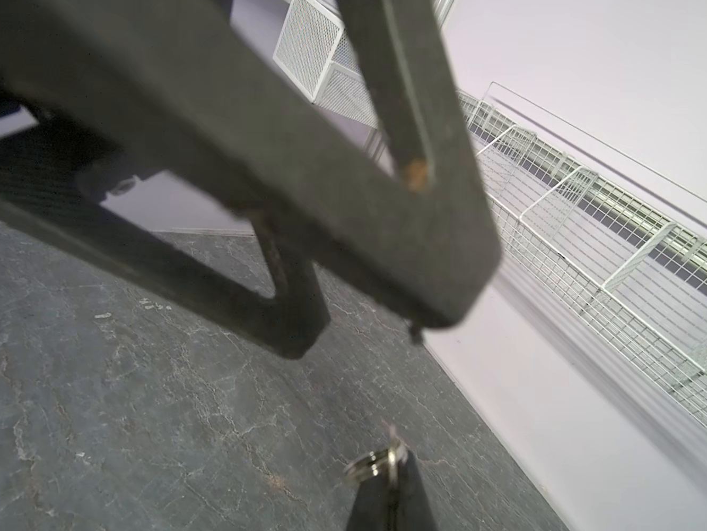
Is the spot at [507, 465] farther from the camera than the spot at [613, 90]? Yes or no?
yes

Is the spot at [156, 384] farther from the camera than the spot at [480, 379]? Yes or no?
no

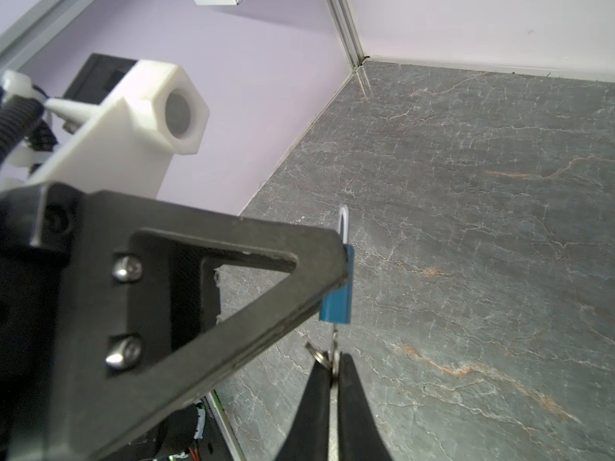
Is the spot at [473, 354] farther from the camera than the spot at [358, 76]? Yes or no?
no

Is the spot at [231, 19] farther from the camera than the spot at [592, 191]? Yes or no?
yes

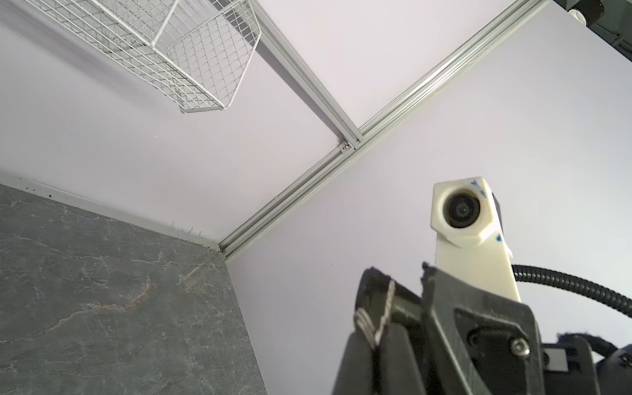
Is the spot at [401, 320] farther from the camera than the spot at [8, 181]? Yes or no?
no

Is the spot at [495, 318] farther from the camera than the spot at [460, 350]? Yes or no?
yes

